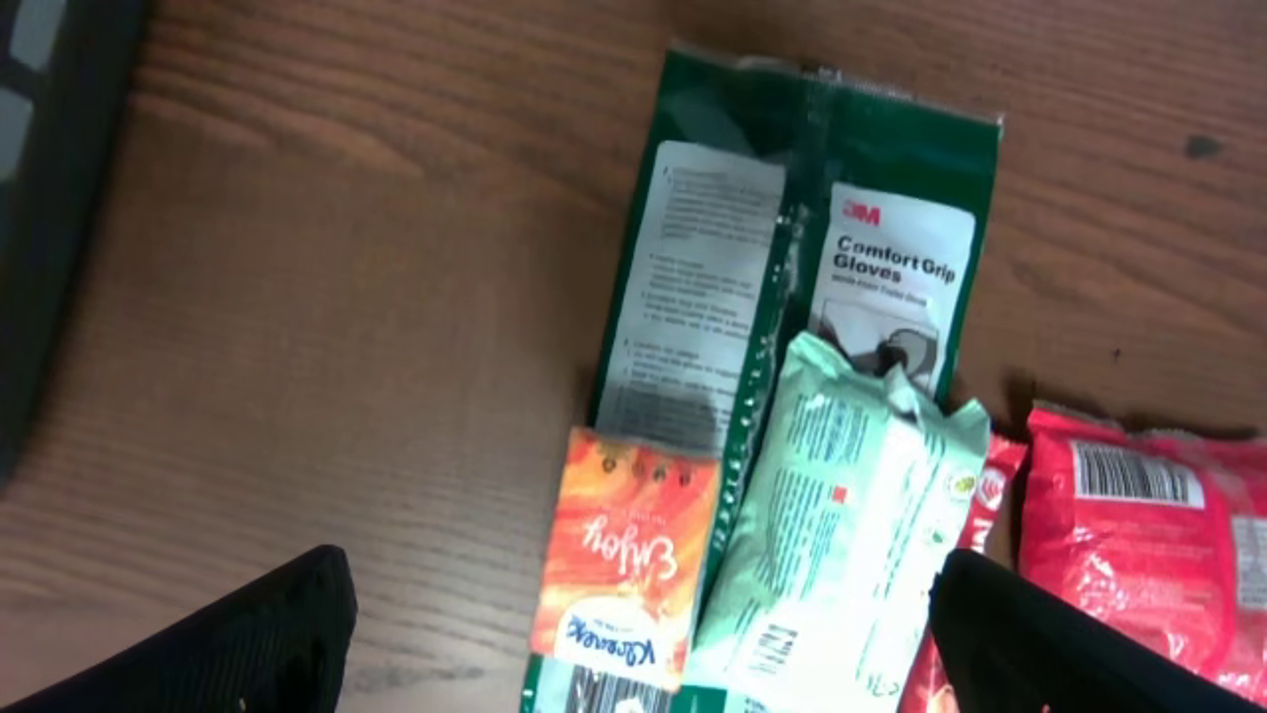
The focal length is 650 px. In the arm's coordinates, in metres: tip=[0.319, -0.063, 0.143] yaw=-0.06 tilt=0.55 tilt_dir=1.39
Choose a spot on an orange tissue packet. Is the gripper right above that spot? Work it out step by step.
Orange tissue packet: at (636, 508)
Spot straight below the gripper: (609, 496)
Offset right in the image ≈ 0.008 m
Offset up in the image ≈ -0.004 m
Image right, in the arm's axes = (cos(yaw), sin(yaw)) = (cos(-0.06), sin(-0.06)) = (0.998, -0.060)
Image up, in the arm's axes = (-sin(yaw), cos(yaw)) = (0.060, 0.998)
Move = offset right × image right + offset up × image up = 0.008 × (0.998, -0.060) + (-0.004) × (0.060, 0.998) = (0.008, -0.004) m
Goal = tip + move = (0.319, -0.063) + (0.008, -0.004) = (0.327, -0.067) m
Length of the move = √(0.008² + (-0.004)²) = 0.009 m
Lined up (within 0.02 m)? 0.009 < 0.02, so yes
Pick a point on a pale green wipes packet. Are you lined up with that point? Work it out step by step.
Pale green wipes packet: at (868, 464)
Spot straight below the gripper: (609, 496)
Offset right in the image ≈ 0.084 m
Offset up in the image ≈ 0.011 m
Image right, in the arm's axes = (cos(yaw), sin(yaw)) = (cos(-0.06), sin(-0.06)) = (0.998, -0.060)
Image up, in the arm's axes = (-sin(yaw), cos(yaw)) = (0.060, 0.998)
Move = offset right × image right + offset up × image up = 0.084 × (0.998, -0.060) + 0.011 × (0.060, 0.998) = (0.084, 0.006) m
Goal = tip + move = (0.319, -0.063) + (0.084, 0.006) = (0.403, -0.057) m
Length of the move = √(0.084² + 0.006²) = 0.084 m
Lined up (within 0.02 m)? 0.084 ≥ 0.02, so no
